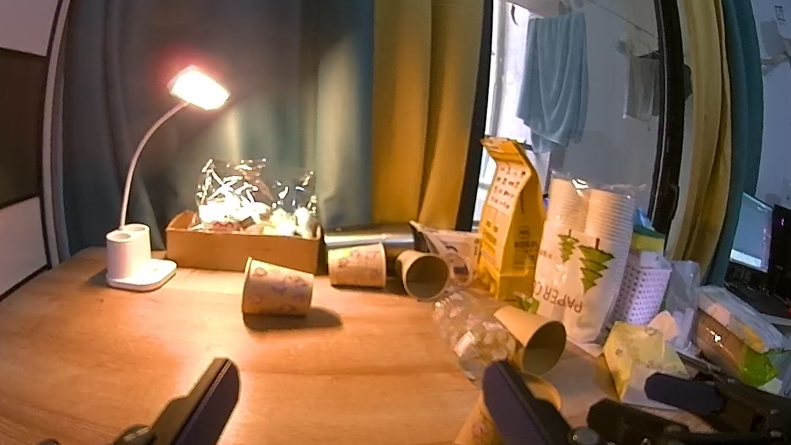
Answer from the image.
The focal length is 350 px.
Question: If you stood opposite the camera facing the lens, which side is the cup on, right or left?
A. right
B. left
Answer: A

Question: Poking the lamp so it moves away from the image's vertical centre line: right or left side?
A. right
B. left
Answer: A

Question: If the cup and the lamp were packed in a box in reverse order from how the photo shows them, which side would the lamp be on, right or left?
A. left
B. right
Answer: B

